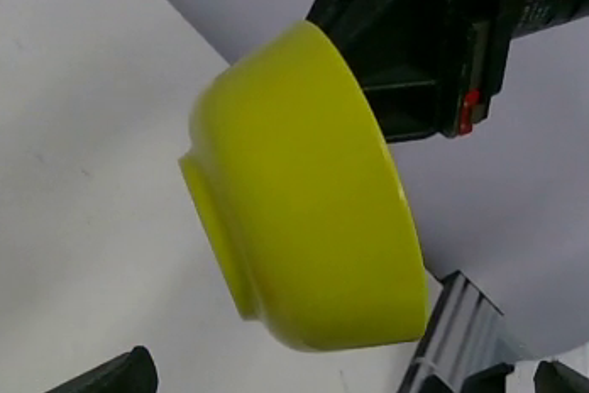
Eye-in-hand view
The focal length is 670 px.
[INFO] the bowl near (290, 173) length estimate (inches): 4
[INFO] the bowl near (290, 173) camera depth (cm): 18
